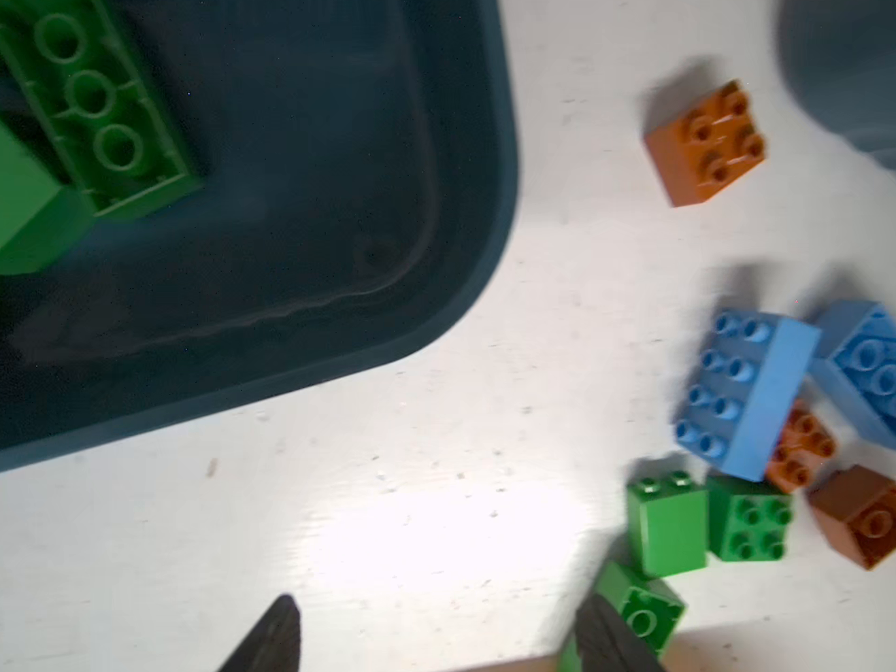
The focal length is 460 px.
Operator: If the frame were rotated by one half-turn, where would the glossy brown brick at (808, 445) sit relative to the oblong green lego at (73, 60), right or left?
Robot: Left
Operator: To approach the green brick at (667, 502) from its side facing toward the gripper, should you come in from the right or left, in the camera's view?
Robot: Left
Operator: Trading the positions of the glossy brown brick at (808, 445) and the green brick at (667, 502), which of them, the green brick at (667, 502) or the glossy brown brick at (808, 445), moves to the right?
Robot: The green brick
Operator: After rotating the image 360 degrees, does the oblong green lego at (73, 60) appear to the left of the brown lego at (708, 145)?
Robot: Yes
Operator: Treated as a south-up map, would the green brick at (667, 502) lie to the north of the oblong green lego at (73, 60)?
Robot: Yes
